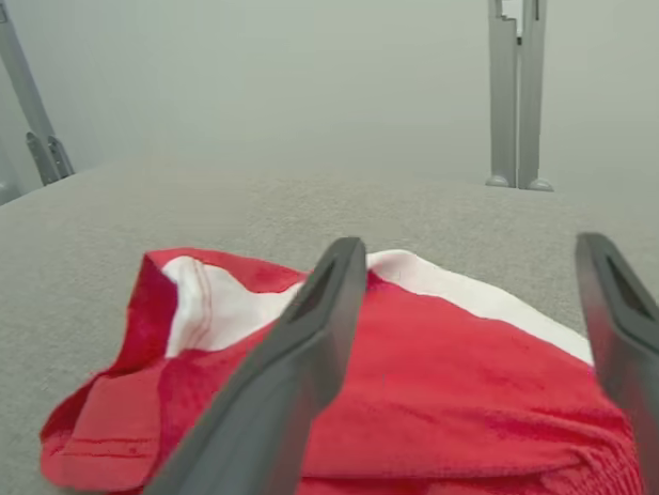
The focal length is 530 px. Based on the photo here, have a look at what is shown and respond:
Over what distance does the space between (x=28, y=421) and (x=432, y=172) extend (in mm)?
638

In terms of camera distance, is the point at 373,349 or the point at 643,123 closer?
the point at 373,349

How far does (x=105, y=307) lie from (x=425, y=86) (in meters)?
0.547

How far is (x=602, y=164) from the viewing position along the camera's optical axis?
67.3cm

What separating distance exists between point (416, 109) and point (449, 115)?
0.177 feet

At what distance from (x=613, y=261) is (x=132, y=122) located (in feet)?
3.865

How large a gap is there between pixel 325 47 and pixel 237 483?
2.712 feet

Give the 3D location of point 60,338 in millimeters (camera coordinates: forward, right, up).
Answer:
(363, -158, -54)

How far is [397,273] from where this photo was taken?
276 mm

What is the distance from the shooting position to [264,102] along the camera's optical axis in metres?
0.942

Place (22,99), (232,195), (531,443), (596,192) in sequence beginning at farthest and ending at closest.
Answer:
(22,99)
(596,192)
(232,195)
(531,443)

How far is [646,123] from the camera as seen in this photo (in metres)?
0.612

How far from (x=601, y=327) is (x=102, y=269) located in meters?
0.399

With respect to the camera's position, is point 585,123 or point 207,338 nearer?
point 207,338

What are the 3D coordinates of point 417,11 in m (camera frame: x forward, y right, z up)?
(0.710, 0.119, 0.328)

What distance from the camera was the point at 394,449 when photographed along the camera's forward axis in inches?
7.16

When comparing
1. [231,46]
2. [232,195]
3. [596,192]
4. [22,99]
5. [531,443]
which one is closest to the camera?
[531,443]

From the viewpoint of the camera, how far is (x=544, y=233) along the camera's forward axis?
14.47 inches

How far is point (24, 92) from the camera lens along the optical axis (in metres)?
1.257

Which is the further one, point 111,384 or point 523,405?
point 111,384

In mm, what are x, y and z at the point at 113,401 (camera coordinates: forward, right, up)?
(241, -84, -62)

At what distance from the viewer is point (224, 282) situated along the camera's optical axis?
0.754 ft

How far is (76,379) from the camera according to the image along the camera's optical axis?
0.328 m
